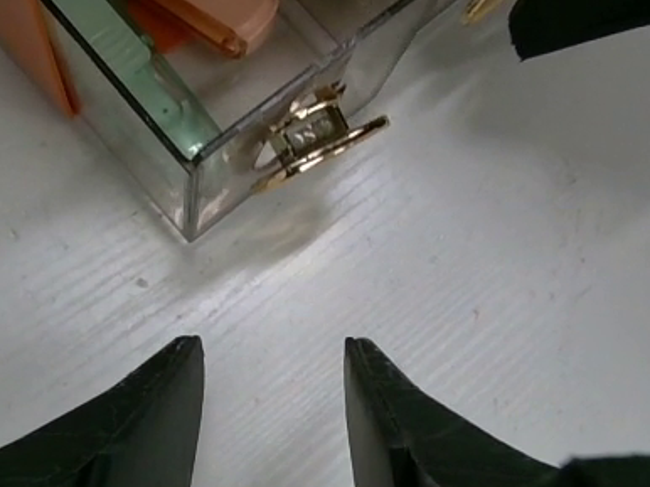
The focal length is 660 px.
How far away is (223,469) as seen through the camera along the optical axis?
0.602ft

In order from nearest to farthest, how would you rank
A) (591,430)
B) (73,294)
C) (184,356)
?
(184,356), (73,294), (591,430)

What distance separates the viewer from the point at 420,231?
0.22m

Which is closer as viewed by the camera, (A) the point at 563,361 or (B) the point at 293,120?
(B) the point at 293,120

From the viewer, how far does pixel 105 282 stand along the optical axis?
0.19 metres

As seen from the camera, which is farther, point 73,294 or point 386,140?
point 386,140

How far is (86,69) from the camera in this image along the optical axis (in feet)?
0.50

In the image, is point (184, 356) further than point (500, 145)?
No

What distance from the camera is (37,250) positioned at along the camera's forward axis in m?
0.19

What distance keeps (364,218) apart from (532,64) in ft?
0.29

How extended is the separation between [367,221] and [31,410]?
0.12 metres

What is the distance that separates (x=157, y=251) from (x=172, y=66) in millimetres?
61

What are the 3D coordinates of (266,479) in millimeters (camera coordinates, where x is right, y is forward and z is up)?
(-17, 186, -68)

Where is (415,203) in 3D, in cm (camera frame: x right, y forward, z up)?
(2.9, 21.9, 1.3)

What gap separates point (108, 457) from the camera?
78 mm

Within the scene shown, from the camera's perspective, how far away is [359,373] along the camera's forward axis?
0.12 m

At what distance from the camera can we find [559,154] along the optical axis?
0.24 m

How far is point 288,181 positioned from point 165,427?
0.384 ft

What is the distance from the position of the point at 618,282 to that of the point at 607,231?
1.8 cm

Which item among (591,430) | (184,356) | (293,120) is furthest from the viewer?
(591,430)

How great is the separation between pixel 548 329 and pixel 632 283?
3.7 centimetres

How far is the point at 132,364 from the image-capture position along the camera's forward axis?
0.19 metres

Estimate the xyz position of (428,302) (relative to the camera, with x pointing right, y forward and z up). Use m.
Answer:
(0.033, 0.211, -0.019)
